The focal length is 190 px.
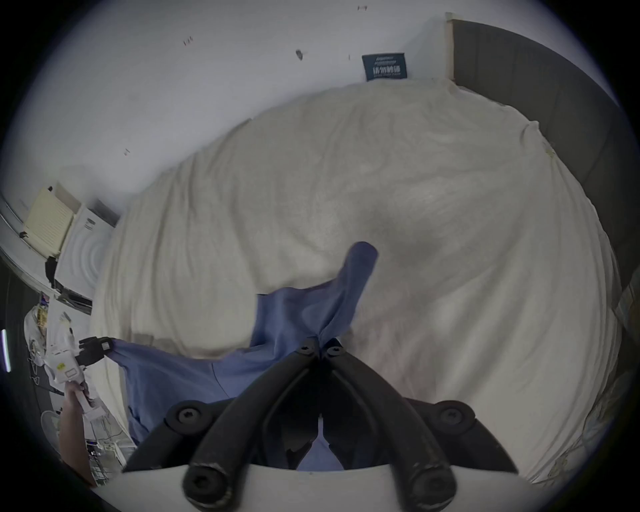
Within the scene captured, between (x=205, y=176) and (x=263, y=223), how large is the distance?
1.081ft

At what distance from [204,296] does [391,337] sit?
10.94 inches

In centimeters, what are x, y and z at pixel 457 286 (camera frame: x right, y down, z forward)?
(15.1, 3.3, 17.1)

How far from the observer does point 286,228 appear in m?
0.27

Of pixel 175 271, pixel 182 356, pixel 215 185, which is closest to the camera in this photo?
pixel 182 356

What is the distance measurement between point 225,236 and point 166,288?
7.19 inches

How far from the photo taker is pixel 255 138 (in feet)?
1.46

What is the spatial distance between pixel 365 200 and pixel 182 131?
901 millimetres

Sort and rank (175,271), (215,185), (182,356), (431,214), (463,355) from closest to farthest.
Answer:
(463,355)
(431,214)
(182,356)
(175,271)
(215,185)

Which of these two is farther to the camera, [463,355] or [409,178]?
[409,178]

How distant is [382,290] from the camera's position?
7.82 inches

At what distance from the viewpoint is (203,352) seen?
230mm

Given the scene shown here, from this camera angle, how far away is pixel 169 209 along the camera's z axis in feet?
1.45

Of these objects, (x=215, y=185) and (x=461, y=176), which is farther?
(x=215, y=185)

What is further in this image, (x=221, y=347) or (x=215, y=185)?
(x=215, y=185)

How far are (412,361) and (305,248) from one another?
0.19 metres

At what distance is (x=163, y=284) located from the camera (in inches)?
12.32

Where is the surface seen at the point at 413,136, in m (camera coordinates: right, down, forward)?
(0.174, -0.222, 0.276)

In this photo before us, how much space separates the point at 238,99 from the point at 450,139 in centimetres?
74.7

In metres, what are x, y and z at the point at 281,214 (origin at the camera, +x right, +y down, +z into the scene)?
(-0.059, -0.065, 0.285)

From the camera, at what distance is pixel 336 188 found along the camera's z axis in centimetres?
27.3

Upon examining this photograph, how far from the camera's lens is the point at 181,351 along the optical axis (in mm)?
240

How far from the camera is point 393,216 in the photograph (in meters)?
0.23
